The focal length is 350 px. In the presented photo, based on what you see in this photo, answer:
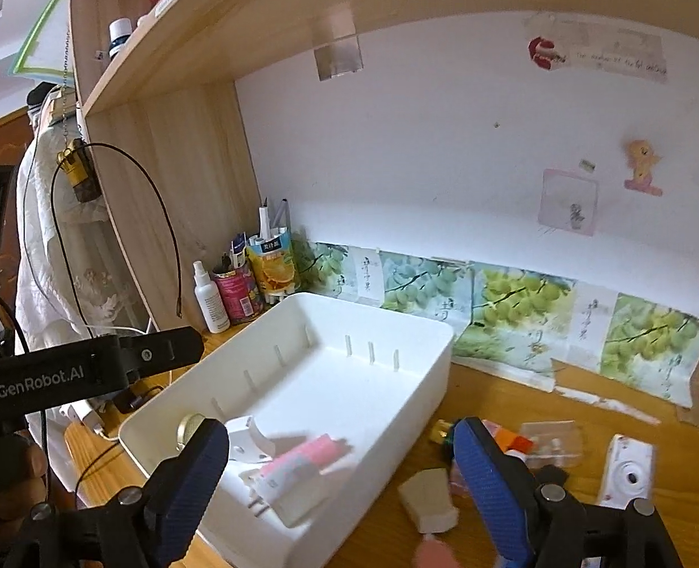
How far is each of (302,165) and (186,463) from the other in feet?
1.817

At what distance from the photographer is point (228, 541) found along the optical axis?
0.796ft

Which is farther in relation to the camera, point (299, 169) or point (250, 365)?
point (299, 169)

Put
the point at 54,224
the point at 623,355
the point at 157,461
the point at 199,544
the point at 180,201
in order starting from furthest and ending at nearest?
the point at 180,201, the point at 54,224, the point at 623,355, the point at 157,461, the point at 199,544

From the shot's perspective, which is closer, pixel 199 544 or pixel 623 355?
pixel 199 544

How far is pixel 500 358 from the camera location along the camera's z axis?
16.48 inches

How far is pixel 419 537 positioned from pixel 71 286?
0.613 m

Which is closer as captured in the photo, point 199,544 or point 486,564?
point 486,564

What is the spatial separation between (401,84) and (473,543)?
514 mm

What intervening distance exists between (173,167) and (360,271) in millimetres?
368

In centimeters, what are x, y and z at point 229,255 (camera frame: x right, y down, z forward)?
(-20.0, -5.1, 56.0)

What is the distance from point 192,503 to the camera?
0.234 ft

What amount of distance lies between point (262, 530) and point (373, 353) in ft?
0.853

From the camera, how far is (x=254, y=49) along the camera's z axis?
1.248 ft

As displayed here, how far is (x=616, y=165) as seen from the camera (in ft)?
0.935

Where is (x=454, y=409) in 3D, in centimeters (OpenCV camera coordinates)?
(12.0, 13.8, 36.0)

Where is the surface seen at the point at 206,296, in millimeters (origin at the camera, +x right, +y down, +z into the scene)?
(-242, 17, 559)

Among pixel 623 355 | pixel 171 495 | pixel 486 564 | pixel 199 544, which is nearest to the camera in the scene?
pixel 171 495

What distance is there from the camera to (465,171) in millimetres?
411

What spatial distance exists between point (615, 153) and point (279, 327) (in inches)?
18.72

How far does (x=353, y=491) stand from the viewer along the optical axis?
224 millimetres

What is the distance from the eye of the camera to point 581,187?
0.325 meters

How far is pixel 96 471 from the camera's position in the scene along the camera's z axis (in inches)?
12.65
